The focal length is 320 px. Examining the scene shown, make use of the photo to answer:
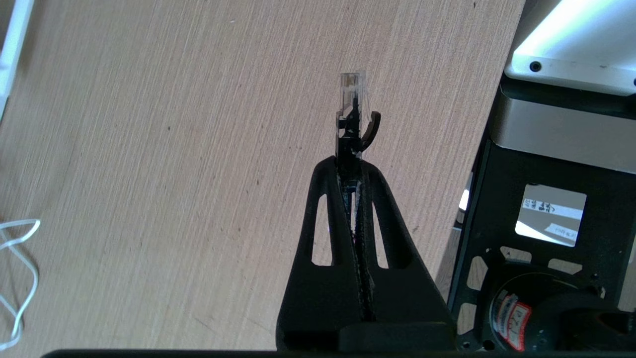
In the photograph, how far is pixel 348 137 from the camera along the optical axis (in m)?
0.117

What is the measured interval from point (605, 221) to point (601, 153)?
0.062 metres

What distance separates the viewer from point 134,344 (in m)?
0.294

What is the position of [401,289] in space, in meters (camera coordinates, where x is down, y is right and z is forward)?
(0.025, 0.020, 0.077)

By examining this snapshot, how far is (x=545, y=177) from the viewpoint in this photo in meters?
0.296

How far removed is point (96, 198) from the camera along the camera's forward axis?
0.999 ft

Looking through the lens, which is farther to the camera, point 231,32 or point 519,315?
point 231,32

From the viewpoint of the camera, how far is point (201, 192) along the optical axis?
290 millimetres

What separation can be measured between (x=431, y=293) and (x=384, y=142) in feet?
0.660

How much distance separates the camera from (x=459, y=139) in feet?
0.848

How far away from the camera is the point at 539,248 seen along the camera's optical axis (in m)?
0.299

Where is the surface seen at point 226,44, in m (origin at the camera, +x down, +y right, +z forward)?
(-0.126, -0.081, 0.289)

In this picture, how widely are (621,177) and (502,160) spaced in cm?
10.7

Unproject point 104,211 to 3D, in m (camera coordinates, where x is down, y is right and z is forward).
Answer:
(0.026, -0.200, 0.303)

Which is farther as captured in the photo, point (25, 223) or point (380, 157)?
point (25, 223)

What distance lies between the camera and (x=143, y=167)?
29.9cm

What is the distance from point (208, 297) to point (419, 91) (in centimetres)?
25.4

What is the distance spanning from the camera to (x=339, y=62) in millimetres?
274

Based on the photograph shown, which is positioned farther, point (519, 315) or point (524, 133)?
point (524, 133)

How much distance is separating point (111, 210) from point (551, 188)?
41.1 cm
